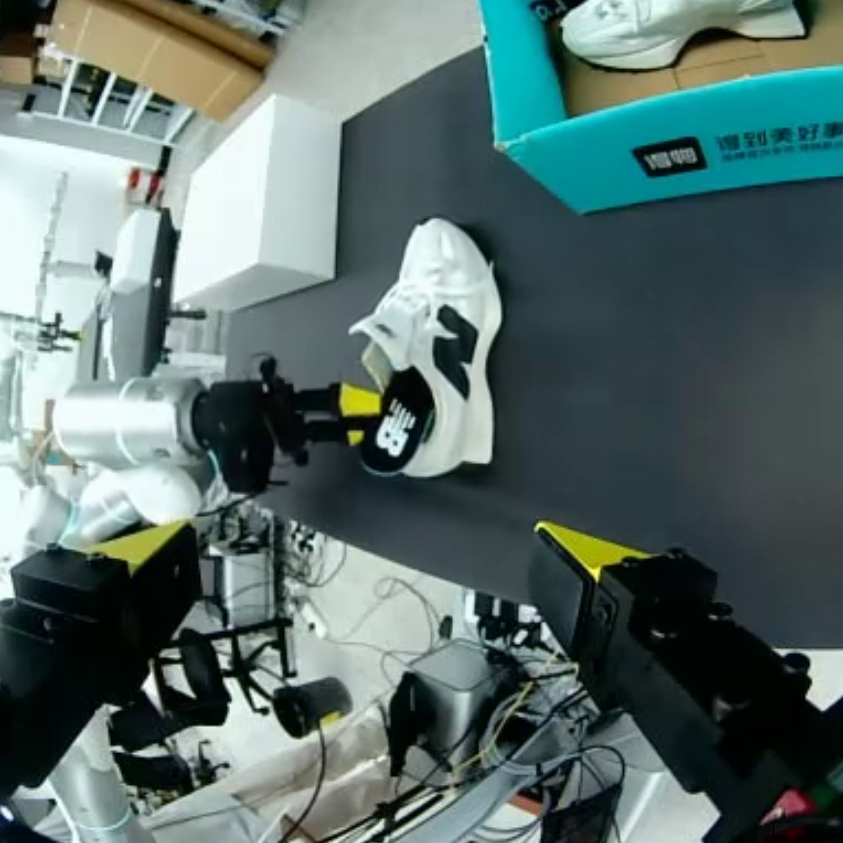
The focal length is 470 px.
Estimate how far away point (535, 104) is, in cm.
37.2
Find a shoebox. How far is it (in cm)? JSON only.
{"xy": [689, 115], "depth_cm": 22.6}
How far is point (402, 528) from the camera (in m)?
0.58
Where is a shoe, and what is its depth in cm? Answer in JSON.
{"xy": [431, 332], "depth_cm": 46.1}
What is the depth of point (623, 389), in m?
0.39
